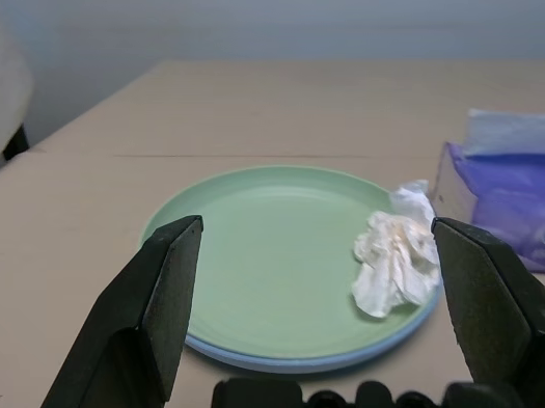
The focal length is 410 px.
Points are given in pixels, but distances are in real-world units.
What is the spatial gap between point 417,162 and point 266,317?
27.2 centimetres

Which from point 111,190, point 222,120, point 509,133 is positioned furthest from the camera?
point 222,120

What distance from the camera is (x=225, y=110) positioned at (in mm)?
623

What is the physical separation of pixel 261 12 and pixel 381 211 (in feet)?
3.53

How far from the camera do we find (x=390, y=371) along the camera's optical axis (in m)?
0.21

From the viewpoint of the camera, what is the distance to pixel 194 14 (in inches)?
47.68

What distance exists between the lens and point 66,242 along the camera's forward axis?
1.069 feet

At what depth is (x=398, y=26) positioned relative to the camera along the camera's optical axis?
1205 millimetres

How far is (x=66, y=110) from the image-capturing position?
137.3cm

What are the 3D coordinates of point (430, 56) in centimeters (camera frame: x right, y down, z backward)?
(50.0, -46.6, -124.7)

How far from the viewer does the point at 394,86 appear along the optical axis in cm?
70.8

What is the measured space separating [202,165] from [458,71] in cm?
62.6

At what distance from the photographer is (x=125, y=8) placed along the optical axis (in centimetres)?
121.2

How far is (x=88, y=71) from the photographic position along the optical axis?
4.289ft

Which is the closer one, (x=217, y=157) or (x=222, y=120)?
(x=217, y=157)

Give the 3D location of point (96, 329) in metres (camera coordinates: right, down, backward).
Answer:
(-0.033, 0.023, -0.076)

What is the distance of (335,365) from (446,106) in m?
0.52

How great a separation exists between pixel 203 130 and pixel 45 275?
305 millimetres

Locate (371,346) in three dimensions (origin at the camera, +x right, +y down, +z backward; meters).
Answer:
(0.048, 0.069, -0.197)

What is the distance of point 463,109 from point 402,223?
43.1 cm

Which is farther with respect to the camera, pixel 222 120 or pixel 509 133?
pixel 222 120

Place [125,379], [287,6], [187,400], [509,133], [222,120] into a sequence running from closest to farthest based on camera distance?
1. [125,379]
2. [187,400]
3. [509,133]
4. [222,120]
5. [287,6]

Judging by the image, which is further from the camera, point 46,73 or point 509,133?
point 46,73
